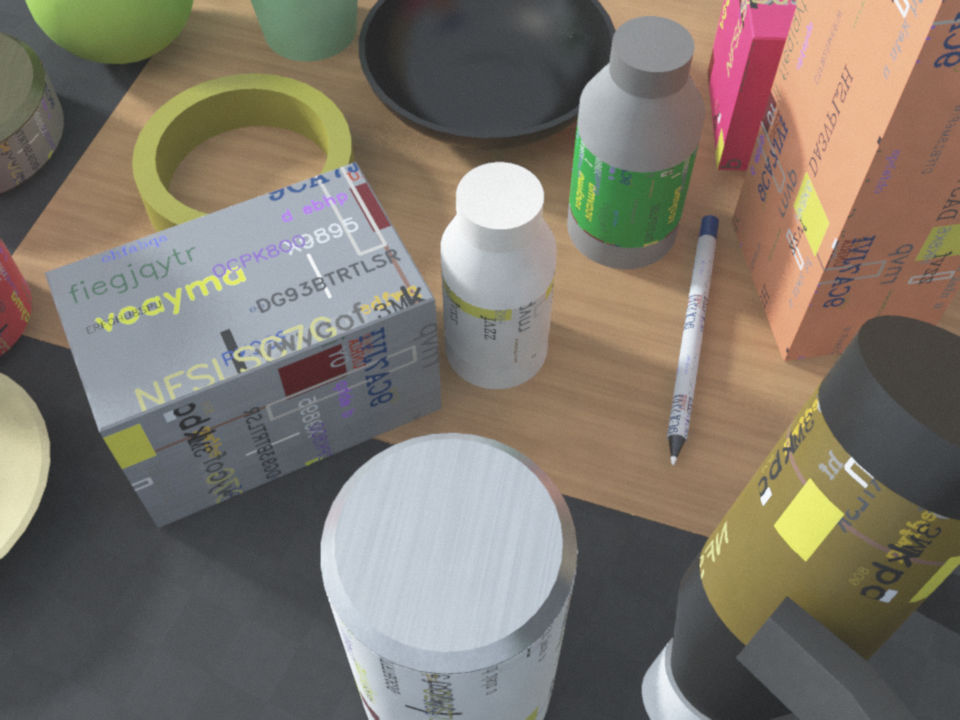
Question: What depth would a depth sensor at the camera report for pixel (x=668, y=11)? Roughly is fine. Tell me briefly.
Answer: Estimated at 22 in.

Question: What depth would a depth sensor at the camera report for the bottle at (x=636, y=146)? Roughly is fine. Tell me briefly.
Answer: Estimated at 16 in.

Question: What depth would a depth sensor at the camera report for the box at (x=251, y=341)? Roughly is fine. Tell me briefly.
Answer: Estimated at 14 in.

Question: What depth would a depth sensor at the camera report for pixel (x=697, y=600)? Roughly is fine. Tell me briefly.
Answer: Estimated at 10 in.

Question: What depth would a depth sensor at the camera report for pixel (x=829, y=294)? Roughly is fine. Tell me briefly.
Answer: Estimated at 16 in.

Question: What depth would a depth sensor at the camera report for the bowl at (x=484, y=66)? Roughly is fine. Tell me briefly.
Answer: Estimated at 21 in.

